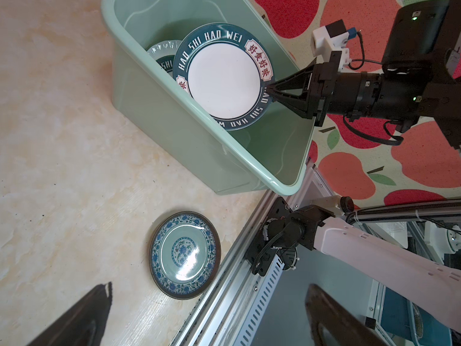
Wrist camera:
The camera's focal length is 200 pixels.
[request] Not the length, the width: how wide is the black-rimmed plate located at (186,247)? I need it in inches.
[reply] 5.8 inches
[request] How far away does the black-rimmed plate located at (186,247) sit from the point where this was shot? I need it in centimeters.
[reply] 41.0 centimeters, roughly.
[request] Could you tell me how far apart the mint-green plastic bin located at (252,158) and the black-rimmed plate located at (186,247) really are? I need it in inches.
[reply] Close to 8.9 inches.
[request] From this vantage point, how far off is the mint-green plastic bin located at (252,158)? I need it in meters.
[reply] The mint-green plastic bin located at (252,158) sits about 0.290 meters away.
